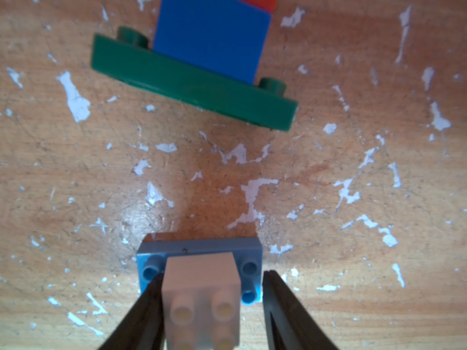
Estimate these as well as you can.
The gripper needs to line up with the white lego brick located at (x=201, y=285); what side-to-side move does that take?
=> Left 0.6 centimeters
